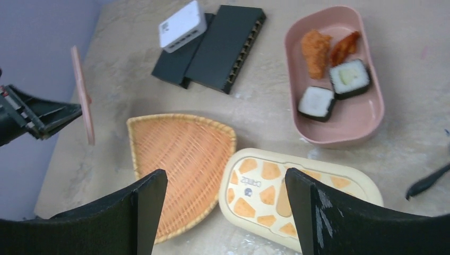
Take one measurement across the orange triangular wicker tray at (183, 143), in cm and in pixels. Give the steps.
Real span ≈ 18.6 cm
Edges: (178, 113), (196, 224)
Span in pixels = √((196 - 178)² + (224 - 113)²) = 112 px
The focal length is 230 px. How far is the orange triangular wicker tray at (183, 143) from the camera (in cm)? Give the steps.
Depth = focal length × real span / span in pixels = 230 × 18.6 / 112 = 38.2 cm
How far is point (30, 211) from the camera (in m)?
0.684
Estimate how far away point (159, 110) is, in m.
0.496
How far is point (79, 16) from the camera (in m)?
0.752
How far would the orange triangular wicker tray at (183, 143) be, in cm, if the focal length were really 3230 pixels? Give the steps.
Depth = focal length × real span / span in pixels = 3230 × 18.6 / 112 = 536.4 cm
